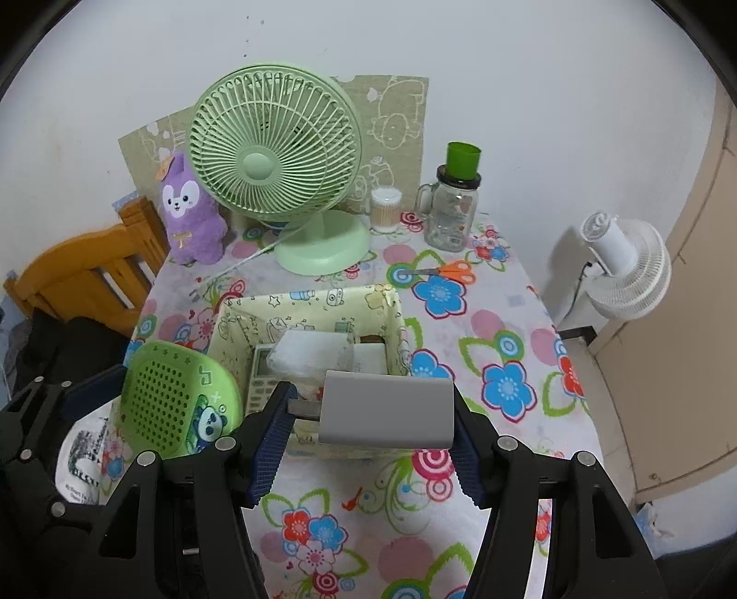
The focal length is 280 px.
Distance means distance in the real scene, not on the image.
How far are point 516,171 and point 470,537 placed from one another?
64.5 centimetres

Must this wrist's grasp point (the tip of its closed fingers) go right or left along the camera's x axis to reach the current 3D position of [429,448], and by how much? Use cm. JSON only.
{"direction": "right", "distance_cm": 2.0}

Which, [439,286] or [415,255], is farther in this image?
[415,255]

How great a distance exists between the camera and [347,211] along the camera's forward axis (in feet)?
1.80

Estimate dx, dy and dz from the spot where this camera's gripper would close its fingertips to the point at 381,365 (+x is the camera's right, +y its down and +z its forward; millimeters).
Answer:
(16, 18, 180)

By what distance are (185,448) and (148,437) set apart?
0.100ft

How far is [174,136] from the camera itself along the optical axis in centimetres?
35.1

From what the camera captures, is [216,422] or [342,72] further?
[342,72]

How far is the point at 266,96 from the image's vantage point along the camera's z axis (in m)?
0.20

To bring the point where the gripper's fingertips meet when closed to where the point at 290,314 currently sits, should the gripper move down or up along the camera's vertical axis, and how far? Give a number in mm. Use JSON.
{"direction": "up", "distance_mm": 37}

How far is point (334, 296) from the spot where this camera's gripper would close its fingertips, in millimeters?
174

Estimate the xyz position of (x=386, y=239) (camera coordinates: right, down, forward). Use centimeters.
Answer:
(3.6, -13.5, 49.5)

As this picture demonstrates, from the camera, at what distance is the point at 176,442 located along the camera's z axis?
0.365 feet

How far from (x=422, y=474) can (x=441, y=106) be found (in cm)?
55.4

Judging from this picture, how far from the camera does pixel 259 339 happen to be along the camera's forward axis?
0.33 metres

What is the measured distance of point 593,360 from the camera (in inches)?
42.70

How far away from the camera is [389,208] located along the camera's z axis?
1.521 ft

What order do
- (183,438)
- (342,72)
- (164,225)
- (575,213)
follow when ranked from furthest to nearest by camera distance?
1. (575,213)
2. (164,225)
3. (342,72)
4. (183,438)

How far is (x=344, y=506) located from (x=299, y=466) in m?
0.07

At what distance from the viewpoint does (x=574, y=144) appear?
42.2 centimetres

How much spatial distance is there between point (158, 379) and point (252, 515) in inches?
8.23

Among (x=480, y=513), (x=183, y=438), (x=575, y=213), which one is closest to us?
(x=183, y=438)

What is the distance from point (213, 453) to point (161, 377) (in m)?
0.09

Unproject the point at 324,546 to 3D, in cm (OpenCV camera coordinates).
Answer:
(-4.2, 23.3, 21.4)

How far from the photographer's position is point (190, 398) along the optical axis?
12.0 cm

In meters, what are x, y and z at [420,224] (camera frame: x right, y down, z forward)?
(0.106, -0.178, 0.527)

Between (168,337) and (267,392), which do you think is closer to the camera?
(267,392)
